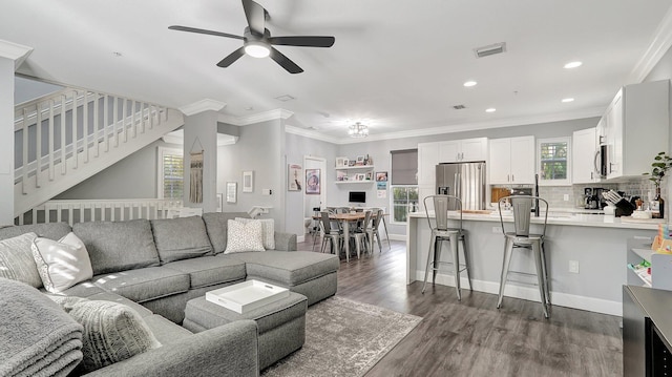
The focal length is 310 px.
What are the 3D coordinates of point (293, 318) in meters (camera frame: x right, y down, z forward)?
(-0.31, 0.94, 2.27)

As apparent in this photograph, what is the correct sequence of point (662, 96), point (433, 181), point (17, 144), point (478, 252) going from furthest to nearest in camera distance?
point (433, 181)
point (17, 144)
point (478, 252)
point (662, 96)

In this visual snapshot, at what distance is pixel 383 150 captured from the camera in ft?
26.5

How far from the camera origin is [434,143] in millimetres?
6828

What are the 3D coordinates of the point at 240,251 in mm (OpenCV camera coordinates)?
(-1099, 729, 3623)

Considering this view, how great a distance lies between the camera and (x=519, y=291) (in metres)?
3.55

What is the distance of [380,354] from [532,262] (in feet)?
7.43

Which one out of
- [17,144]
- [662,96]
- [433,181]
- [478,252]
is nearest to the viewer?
[662,96]

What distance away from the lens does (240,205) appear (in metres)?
6.73

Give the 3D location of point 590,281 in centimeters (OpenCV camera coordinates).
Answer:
(261, 96, 321)

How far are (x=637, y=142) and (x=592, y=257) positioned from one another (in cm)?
122

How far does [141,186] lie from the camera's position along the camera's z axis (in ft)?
22.8

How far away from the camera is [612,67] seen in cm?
373

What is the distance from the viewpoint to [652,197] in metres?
3.68

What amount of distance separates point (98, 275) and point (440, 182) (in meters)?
5.84

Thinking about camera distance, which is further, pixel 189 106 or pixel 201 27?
pixel 189 106

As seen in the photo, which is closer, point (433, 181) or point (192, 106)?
point (192, 106)

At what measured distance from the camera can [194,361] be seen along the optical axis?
1.07 m

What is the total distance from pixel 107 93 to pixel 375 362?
5.39 meters

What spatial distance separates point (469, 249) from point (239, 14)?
140 inches

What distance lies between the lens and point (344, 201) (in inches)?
345

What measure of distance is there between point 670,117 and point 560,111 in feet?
10.0

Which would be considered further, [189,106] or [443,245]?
[189,106]
